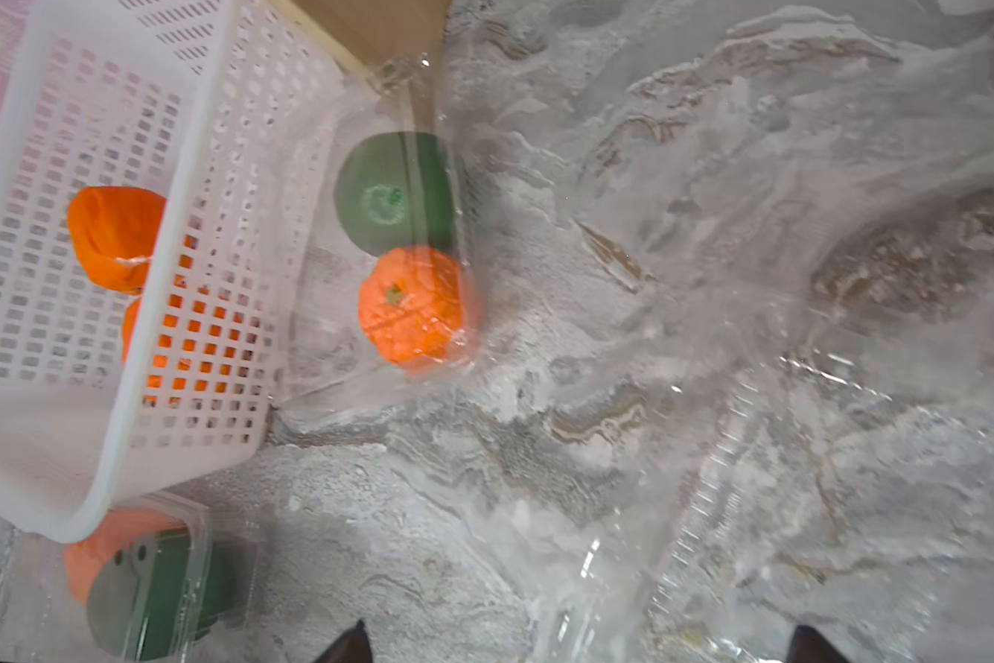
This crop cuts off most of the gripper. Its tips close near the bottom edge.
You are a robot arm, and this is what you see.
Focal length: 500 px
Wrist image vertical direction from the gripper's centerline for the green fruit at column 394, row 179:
up
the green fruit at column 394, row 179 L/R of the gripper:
left
